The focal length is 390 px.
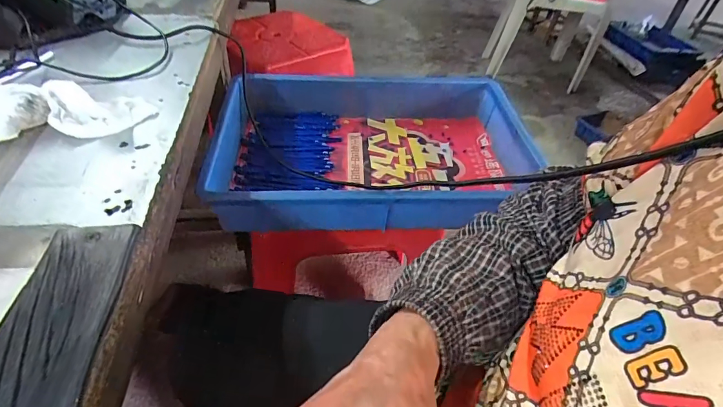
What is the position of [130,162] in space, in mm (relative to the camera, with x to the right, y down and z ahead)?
(-193, -34, 327)

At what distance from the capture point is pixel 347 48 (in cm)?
95.9

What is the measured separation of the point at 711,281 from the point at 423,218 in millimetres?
346

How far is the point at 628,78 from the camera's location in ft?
6.69

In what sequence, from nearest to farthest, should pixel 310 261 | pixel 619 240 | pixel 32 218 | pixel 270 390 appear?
pixel 619 240 < pixel 32 218 < pixel 270 390 < pixel 310 261

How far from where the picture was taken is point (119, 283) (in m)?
0.23

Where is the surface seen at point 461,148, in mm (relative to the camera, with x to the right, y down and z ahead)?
(167, -92, 654)

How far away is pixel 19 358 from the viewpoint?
193 millimetres

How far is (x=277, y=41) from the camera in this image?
1.04 metres

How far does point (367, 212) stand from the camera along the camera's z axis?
1.549 ft

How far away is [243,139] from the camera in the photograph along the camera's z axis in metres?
0.63

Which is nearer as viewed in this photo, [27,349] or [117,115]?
[27,349]

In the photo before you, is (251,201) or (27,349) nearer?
(27,349)

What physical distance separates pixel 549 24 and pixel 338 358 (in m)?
2.52

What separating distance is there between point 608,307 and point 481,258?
10.4cm

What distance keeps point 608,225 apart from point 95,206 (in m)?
0.33

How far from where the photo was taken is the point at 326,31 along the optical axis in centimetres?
100.5

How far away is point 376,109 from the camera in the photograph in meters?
0.70

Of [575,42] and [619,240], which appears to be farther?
[575,42]

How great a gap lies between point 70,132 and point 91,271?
0.586 feet

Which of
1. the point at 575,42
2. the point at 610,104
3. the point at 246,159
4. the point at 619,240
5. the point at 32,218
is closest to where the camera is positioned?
the point at 619,240

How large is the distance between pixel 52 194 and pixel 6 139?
3.88 inches

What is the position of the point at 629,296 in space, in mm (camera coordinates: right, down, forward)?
(115, 40, 169)
